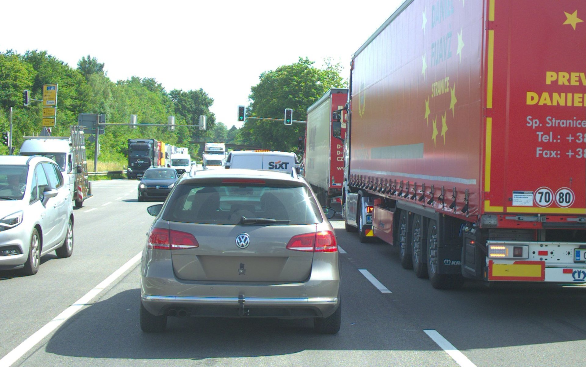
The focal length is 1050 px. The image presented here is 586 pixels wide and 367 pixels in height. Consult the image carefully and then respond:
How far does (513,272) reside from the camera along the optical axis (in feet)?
33.6

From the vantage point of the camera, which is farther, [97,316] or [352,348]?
[97,316]

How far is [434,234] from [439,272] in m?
0.68

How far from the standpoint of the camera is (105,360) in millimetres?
8075

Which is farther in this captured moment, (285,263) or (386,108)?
(386,108)

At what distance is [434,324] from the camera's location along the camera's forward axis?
10.1 m

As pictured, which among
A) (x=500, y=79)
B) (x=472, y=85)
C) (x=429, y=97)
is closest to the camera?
(x=500, y=79)

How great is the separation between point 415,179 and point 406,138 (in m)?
1.28

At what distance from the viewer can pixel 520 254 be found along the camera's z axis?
1034 centimetres

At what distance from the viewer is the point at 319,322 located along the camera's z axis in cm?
917

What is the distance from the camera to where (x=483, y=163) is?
10308 millimetres

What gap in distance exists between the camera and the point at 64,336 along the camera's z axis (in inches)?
359

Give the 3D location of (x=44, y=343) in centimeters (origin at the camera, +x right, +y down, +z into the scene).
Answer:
(-206, 136, 876)

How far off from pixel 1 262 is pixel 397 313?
19.2ft

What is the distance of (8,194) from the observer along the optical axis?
1504 centimetres

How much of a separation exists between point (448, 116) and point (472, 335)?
3650mm

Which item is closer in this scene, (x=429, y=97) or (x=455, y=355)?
(x=455, y=355)

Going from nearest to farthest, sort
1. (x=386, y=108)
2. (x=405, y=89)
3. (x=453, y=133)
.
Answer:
(x=453, y=133), (x=405, y=89), (x=386, y=108)

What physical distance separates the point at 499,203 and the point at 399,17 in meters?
7.36

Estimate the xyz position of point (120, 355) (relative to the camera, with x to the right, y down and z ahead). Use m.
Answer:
(-1.35, 1.37, 8.26)

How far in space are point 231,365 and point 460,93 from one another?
4.99 m

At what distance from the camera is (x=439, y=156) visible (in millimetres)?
12983

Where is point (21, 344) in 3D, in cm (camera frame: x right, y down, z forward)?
(-224, 135, 868)
